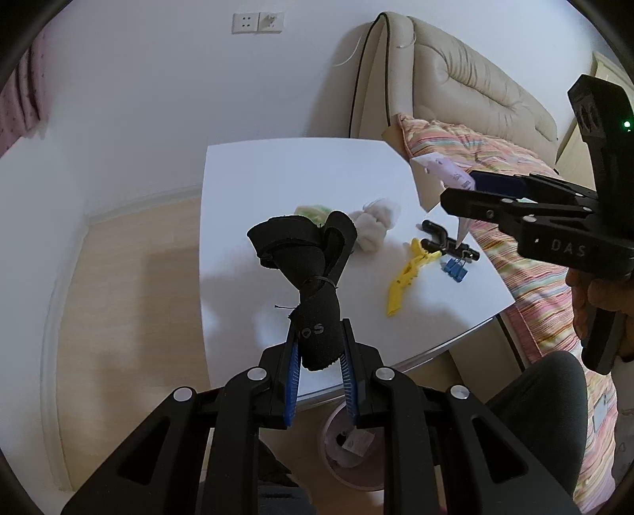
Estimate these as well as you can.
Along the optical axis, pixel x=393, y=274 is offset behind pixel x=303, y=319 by 5.4 inches.
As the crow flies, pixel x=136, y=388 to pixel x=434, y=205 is 31.7 inches.
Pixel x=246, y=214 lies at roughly 10.1 inches from the camera.
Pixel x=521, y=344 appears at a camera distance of 14.1 inches.
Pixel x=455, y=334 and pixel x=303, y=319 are 7.1 inches apart.
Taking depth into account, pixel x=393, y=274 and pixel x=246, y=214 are 6.7 inches apart.
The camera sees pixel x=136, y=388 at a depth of 19.4 inches.
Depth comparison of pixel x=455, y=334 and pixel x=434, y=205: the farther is pixel x=455, y=334.
